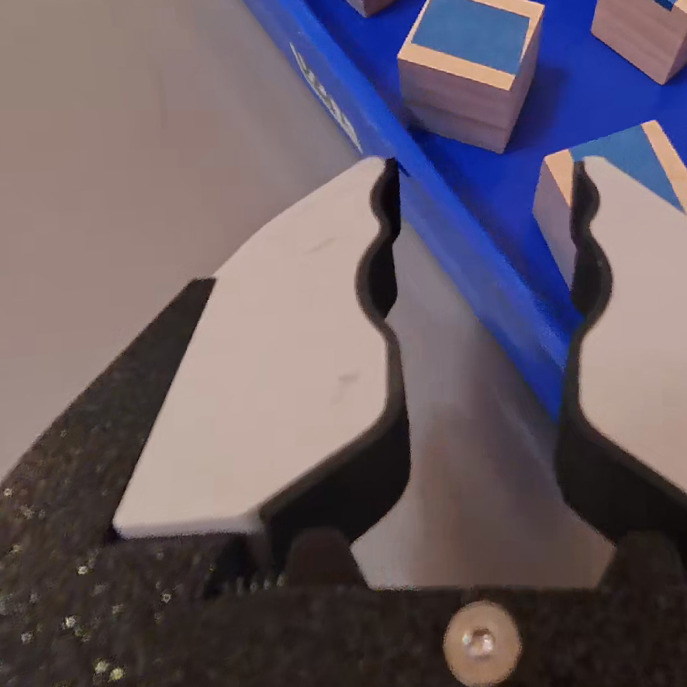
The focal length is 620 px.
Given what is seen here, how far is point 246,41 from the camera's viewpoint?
0.828ft

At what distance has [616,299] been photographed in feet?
0.269

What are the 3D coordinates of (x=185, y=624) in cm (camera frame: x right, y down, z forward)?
(-1.1, 2.1, 6.0)

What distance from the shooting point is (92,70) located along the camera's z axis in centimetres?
26.0

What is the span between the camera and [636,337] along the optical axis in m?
0.077

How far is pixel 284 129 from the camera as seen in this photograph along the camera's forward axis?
238mm

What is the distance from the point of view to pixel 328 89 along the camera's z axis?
15.7 cm

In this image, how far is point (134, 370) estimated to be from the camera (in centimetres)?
8.8

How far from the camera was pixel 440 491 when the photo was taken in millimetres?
196

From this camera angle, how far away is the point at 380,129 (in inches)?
4.89
